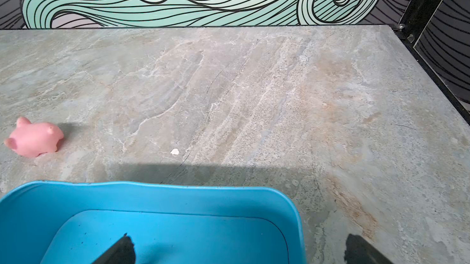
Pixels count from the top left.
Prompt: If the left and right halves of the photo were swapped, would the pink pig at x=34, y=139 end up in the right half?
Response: yes

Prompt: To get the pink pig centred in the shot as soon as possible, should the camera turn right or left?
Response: left

